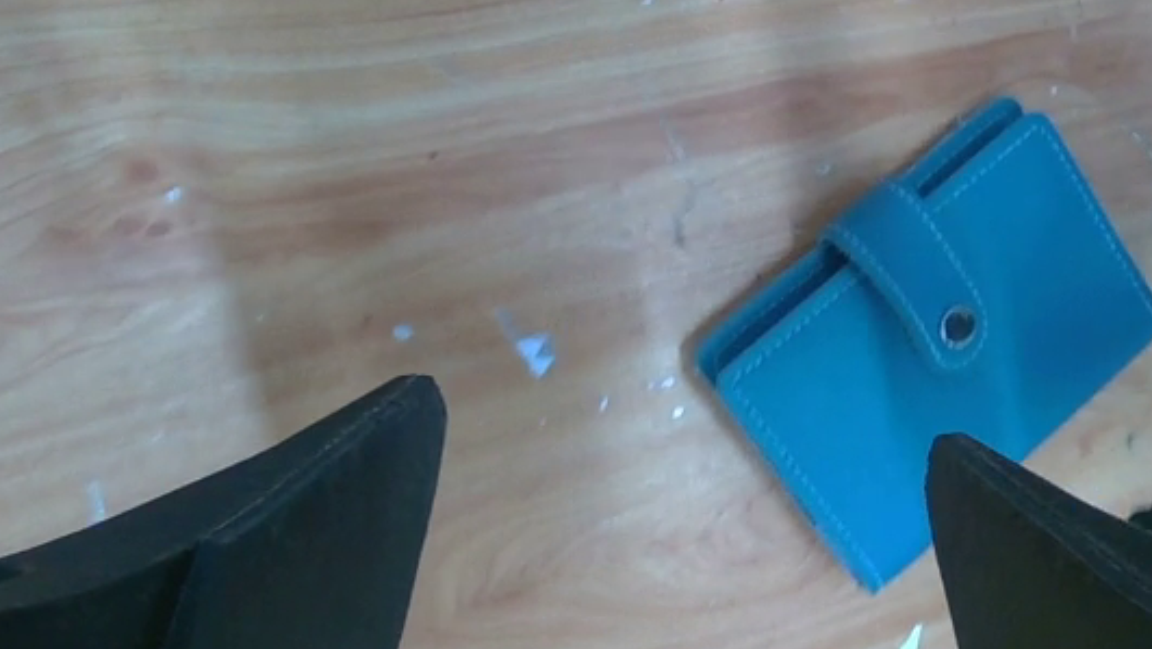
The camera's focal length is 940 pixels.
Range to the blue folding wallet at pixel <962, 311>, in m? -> 0.216 metres
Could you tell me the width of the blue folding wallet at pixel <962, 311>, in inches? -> 4.1 inches
